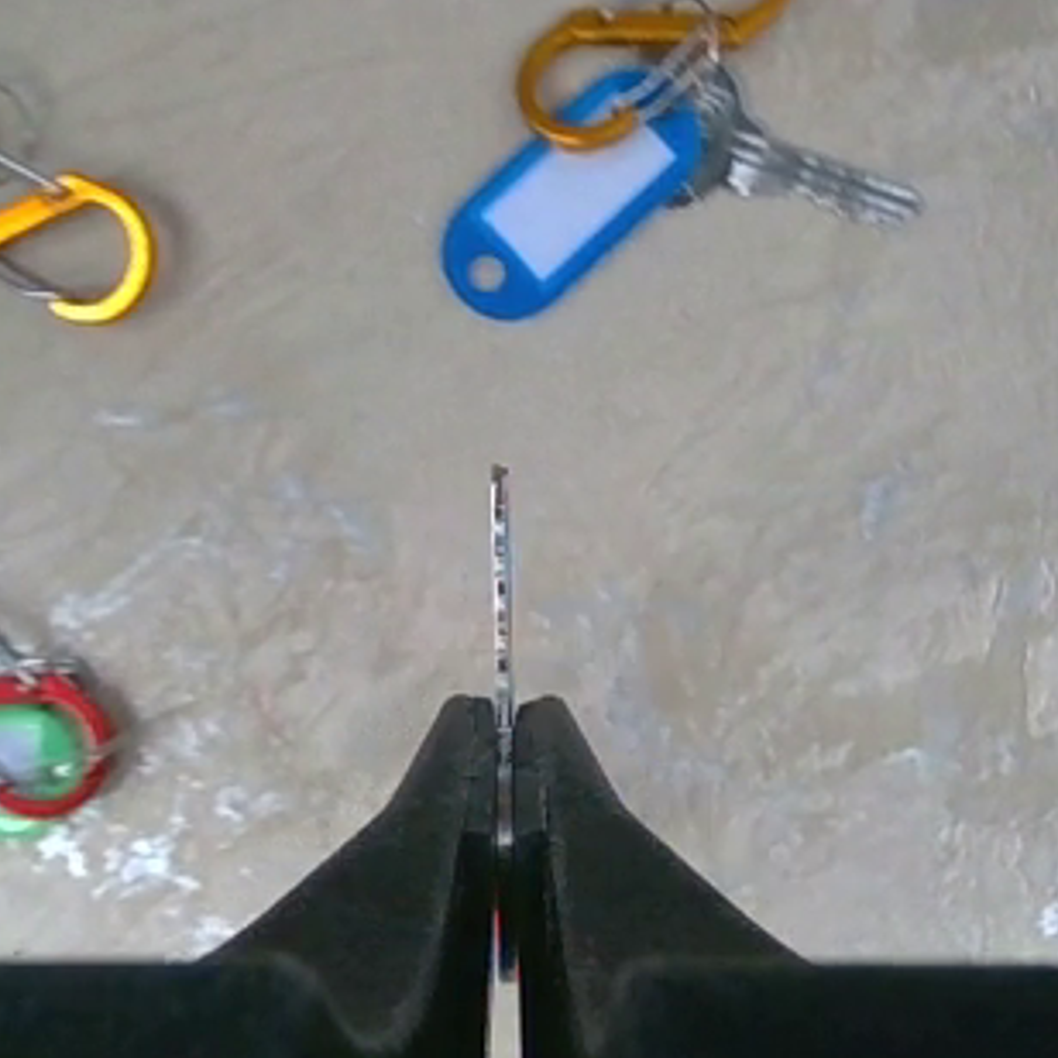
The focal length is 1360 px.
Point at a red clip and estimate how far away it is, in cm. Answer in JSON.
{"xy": [32, 678], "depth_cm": 21.8}
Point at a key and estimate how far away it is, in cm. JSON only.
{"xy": [750, 163], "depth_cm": 22.2}
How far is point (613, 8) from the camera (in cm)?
22.2
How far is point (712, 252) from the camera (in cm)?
22.3
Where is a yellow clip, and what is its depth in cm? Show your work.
Position in the image: (70, 190)
Opposite edges: (11, 283), (53, 178)
Size in pixels = sqrt((53 - 11)^2 + (283 - 178)^2) = 113 px
Actual size: about 1.9 cm
Depth = focal length * actual size / size in pixels = 1360 * 1.9 / 113 = 22.9 cm
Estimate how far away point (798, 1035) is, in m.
0.033
